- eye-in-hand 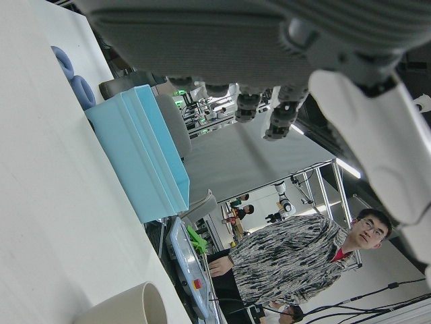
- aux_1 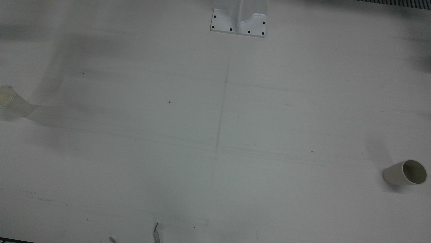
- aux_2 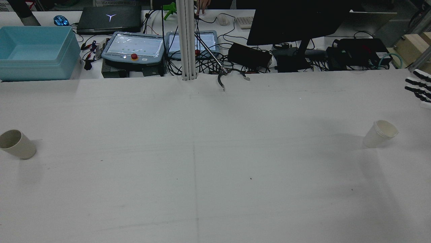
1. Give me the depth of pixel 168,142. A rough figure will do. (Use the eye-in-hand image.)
38in
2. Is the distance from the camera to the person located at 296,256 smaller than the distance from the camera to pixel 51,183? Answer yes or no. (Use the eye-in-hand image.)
no
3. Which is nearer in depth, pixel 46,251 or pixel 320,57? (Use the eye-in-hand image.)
pixel 320,57
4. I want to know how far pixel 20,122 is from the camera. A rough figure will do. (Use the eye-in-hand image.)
18in
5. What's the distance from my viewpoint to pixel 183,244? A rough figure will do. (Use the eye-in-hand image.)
41in
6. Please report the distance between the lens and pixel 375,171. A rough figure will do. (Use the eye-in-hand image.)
4in
